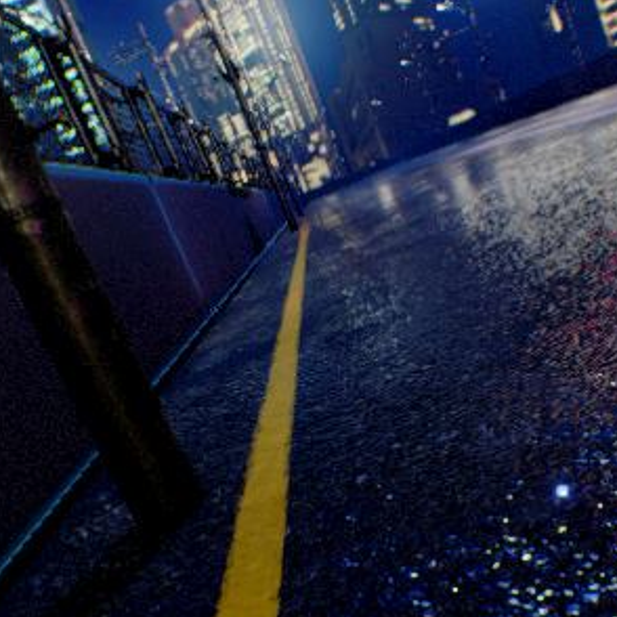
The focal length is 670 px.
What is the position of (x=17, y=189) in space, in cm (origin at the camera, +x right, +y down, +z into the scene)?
(-70, -28, 166)

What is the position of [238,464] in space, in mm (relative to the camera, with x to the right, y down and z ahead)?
(-214, 488, 2028)

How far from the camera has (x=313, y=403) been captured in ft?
7.64

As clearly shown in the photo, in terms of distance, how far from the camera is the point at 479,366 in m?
2.03

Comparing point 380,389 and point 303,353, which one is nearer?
point 380,389

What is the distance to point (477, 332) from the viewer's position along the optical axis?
7.79 ft

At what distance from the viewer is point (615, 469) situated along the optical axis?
1.20m

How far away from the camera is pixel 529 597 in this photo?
3.15 feet

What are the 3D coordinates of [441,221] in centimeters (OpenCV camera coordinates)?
(122, -76, 620)

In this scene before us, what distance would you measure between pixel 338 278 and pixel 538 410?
3759mm

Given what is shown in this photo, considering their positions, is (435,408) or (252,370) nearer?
(435,408)

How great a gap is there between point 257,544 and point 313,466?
350mm

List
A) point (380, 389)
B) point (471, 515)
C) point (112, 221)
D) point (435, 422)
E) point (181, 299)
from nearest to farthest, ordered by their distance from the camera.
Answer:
point (471, 515)
point (435, 422)
point (380, 389)
point (112, 221)
point (181, 299)

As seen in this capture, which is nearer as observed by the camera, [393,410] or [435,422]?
[435,422]

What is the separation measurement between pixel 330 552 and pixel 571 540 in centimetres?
47

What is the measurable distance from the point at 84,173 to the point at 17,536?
283 centimetres

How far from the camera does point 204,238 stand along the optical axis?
7534 millimetres

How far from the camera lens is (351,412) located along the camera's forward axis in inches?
82.0

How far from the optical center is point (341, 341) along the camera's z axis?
3.11 metres

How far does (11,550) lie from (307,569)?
104 centimetres

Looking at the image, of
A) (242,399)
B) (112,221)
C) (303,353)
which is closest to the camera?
(242,399)

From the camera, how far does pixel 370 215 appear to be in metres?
11.4

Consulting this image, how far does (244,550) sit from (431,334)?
4.47ft
